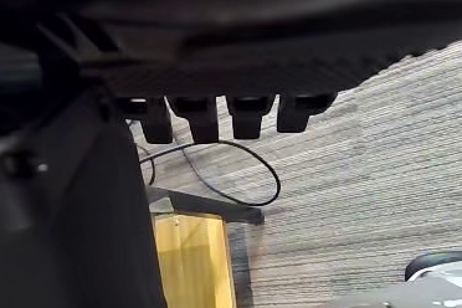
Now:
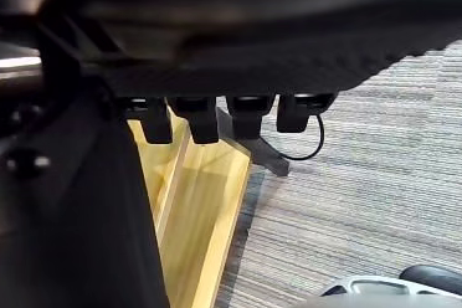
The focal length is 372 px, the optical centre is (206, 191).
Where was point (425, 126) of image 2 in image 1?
[362, 132]
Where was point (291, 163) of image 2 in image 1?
[262, 209]
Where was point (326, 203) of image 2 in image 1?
[309, 232]
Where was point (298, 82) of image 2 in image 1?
on the gripper
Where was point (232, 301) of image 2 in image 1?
out of view
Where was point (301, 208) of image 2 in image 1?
[290, 245]
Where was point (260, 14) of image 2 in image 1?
on the gripper
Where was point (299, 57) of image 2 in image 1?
on the gripper
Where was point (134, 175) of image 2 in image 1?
on the gripper
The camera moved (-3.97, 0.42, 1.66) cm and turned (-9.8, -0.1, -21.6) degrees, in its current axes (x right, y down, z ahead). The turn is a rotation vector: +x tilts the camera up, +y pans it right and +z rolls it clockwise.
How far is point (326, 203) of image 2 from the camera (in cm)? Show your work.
Same point in image 1: (309, 232)
Lens distortion: small
With the camera's turn undone = (309, 232) rotated by (9.8, 0.1, 21.6) degrees = (298, 204)
Shift in x = 298 - 326 = -28 px
Pixels from centre = 298 - 206 = 92 px
Depth = (focal length * move right - pixels from centre * move ahead) / shift = (372 * (-3.97) - 92 * 1.66) / (-28) = (-1476.84 - 152.72) / (-28) = -1629.56 / (-28) = 58.2 cm
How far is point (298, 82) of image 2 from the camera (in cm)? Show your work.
Same point in image 1: it moves with the camera, so can't triangulate
Estimated depth ≈ 6.9 cm
